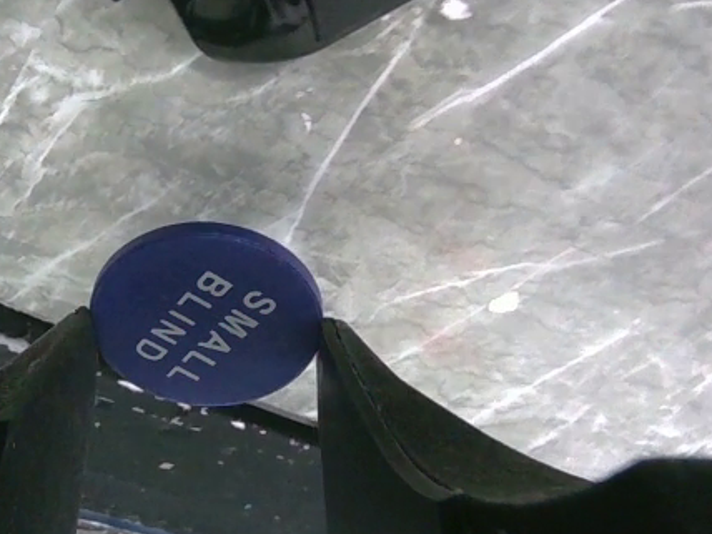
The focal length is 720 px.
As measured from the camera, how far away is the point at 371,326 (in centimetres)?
24.3

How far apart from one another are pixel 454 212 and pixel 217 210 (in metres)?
0.073

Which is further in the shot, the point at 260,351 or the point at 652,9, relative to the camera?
the point at 652,9

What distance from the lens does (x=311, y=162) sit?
199 millimetres

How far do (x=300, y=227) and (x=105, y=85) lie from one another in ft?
0.229

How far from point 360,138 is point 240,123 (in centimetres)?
3.4

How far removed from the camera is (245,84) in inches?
7.03

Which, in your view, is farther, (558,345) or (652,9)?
(558,345)

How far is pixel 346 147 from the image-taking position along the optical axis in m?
0.199

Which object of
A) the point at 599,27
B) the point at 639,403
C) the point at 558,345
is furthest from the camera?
the point at 639,403

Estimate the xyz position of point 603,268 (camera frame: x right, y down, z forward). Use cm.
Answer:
(8.2, 0.0, 26.2)

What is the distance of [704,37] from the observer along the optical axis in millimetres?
218

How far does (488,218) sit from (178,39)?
0.112 m

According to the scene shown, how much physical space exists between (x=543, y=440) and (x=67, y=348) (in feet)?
0.783

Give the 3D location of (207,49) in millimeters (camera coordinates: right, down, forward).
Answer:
(-32, -46, 149)

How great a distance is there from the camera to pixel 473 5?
0.616 feet

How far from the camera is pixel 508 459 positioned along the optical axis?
8.0cm

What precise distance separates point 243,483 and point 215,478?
0.012 metres

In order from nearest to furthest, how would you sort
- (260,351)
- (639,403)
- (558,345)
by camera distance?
(260,351)
(558,345)
(639,403)

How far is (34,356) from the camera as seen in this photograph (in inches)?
4.25

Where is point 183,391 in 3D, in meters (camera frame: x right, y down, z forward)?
(-0.038, 0.027, 0.154)

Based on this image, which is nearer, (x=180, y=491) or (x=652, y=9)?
(x=652, y=9)

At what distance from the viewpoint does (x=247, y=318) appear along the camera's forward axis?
143 mm
